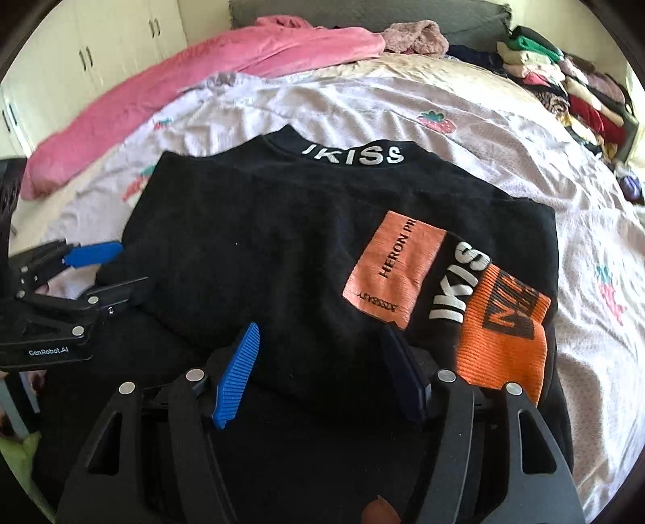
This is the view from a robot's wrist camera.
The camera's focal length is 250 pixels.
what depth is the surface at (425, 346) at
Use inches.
4.1 inches.
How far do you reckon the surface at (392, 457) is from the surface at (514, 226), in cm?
17.0 centimetres.
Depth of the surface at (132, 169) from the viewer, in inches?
11.1 inches.
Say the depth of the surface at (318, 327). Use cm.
11.7 centimetres.
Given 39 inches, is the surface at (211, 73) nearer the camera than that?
Yes.
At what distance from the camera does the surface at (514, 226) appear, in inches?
5.5 inches.
